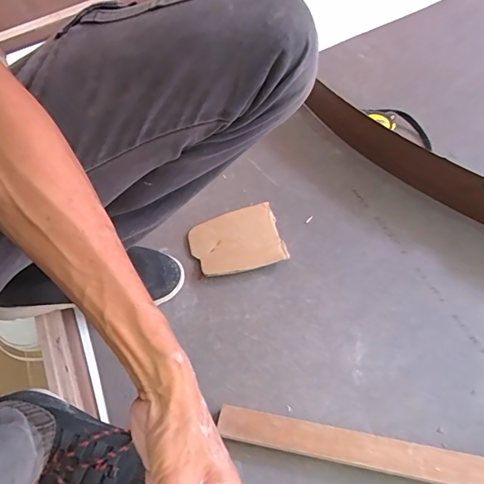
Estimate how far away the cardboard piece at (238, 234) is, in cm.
60.2
